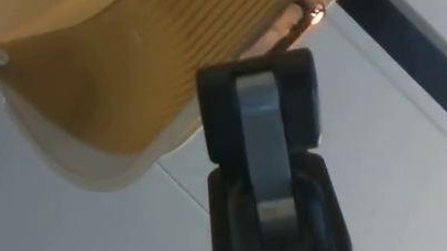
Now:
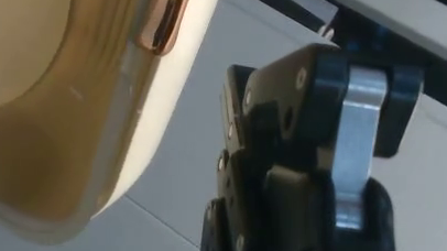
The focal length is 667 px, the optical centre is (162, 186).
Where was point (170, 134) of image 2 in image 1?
hidden
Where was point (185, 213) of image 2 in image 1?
hidden
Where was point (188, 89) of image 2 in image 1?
out of view
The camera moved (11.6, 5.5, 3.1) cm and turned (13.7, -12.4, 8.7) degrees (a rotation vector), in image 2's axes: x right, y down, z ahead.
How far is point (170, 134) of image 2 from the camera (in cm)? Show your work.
Same point in image 1: hidden, so can't triangulate
Estimated depth ~ 121.9 cm
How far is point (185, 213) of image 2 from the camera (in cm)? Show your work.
Same point in image 1: hidden, so can't triangulate
Estimated depth ~ 120.7 cm
